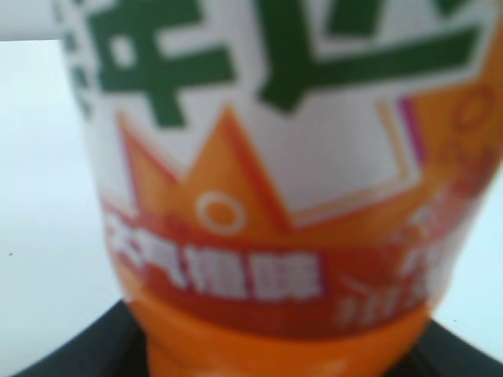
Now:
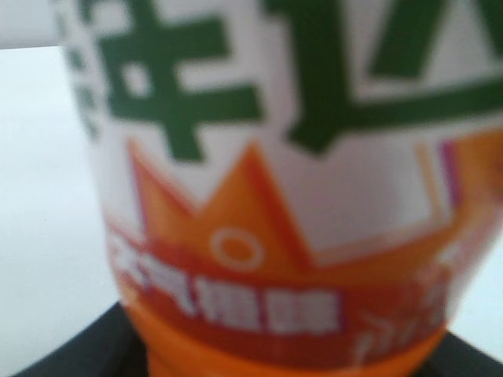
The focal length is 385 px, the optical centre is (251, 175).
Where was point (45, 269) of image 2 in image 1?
[58, 261]
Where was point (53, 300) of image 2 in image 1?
[65, 292]
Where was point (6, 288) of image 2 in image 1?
[19, 279]
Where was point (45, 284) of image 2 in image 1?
[58, 276]
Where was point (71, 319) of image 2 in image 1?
[84, 311]
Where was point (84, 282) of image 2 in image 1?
[96, 275]
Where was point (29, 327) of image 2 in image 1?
[42, 318]
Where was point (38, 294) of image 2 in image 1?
[51, 286]
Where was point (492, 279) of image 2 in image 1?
out of view
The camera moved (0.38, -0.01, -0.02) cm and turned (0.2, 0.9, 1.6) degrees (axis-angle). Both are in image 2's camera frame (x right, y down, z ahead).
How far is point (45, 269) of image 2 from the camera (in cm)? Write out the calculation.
In image 1: (58, 261)
Lens distortion: small
Corrected for the turn = (58, 261) rotated by (-0.2, -0.9, -1.6) degrees = (53, 269)
Shift in x = 53 - 45 = 8 px, too small to triangulate
Estimated depth ≈ 18.4 cm
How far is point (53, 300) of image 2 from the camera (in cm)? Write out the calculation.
In image 1: (65, 292)
Lens distortion: small
Corrected for the turn = (65, 292) rotated by (-0.2, -0.9, -1.6) degrees = (61, 300)
Shift in x = 61 - 53 = 8 px, too small to triangulate
Estimated depth ≈ 17.0 cm
